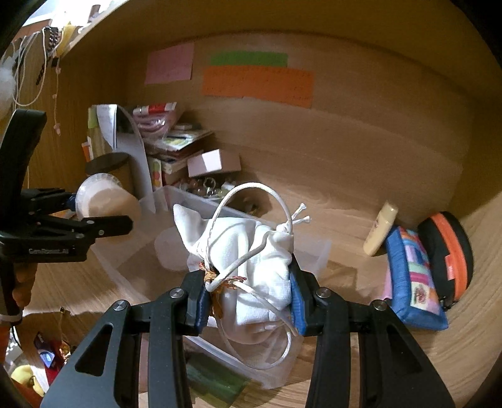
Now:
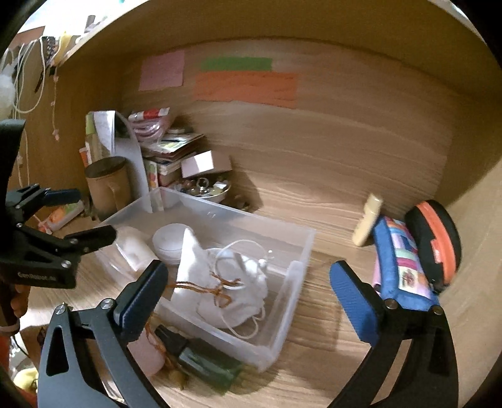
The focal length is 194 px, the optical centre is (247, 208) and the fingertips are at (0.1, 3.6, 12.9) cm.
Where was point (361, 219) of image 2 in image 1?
[373, 227]
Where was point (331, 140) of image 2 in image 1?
[345, 143]
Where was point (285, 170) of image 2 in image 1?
[296, 172]
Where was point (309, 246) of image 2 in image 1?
[325, 257]
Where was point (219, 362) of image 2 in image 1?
[222, 378]
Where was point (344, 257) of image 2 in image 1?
[354, 267]
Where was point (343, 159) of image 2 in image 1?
[357, 164]
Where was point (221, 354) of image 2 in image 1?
[225, 370]
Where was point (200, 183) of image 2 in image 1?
[207, 183]
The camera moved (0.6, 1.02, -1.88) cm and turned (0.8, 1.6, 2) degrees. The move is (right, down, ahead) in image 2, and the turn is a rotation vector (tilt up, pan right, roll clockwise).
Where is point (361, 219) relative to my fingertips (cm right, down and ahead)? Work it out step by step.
Same point in image 1: (373, 227)
Lens distortion: too large to triangulate
Depth by eye ≈ 30.3 cm
Right of the camera ≈ 20.3 cm
Down from the camera ≈ 1.9 cm
Offset = (right, down, depth) − fingertips = (20.3, 1.9, 30.3) − (0.1, 3.6, 12.9) = (20.2, -1.7, 17.4) cm
Between the fingers? no
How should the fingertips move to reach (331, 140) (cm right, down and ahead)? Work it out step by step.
Same point in image 1: (345, 143)
Lens distortion: too large to triangulate
Depth by eye ≈ 29.5 cm
Right of the camera ≈ 14.3 cm
Down from the camera ≈ -11.7 cm
Offset = (right, down, depth) − fingertips = (14.3, -11.7, 29.5) − (0.1, 3.6, 12.9) = (14.2, -15.3, 16.6) cm
Between the fingers? no
